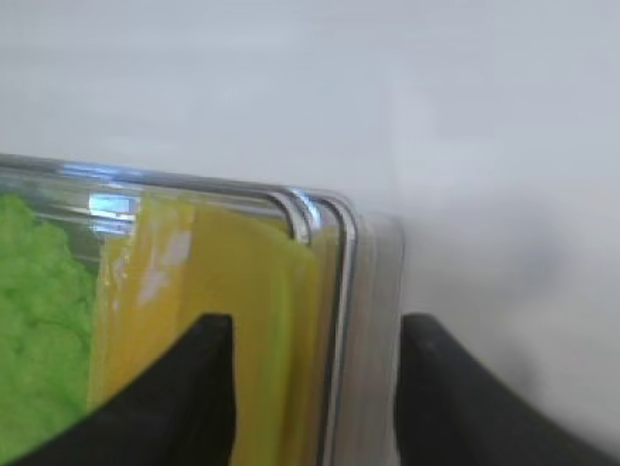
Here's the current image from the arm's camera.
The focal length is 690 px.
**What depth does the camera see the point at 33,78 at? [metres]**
0.271 m.

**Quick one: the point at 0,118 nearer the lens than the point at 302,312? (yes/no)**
No.

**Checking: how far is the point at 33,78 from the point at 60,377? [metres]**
0.121 m.

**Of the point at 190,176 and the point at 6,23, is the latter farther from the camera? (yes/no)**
Yes.

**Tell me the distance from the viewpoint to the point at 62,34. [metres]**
0.264 m.

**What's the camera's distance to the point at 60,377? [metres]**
0.220 m.

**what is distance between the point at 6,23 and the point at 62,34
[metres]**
0.032 m.

